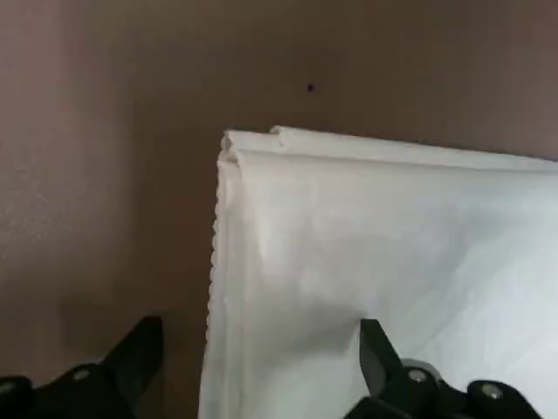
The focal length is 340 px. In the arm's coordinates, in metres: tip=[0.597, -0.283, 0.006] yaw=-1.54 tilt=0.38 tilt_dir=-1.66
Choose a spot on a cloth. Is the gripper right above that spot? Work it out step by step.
Cloth: at (427, 240)
Going straight down, the gripper lands at: (262, 324)
Gap right in the image ~ 0.076 m
Gap up in the image ~ 0.037 m
Image right, in the arm's axes = (cos(yaw), sin(yaw)) = (cos(-1.54), sin(-1.54)) = (0.031, -1.000)
Image up, in the arm's axes = (-sin(yaw), cos(yaw)) = (1.000, 0.031)
Move = gap right * image right + gap up * image up = 0.076 * (0.031, -1.000) + 0.037 * (1.000, 0.031) = (0.039, -0.075) m
Target = tip + move = (0.597, -0.283) + (0.039, -0.075) = (0.636, -0.358) m
Length of the move = sqrt(0.039**2 + (-0.075)**2) = 0.085 m
Lined up (within 0.02 m)? 0.085 >= 0.02, so no
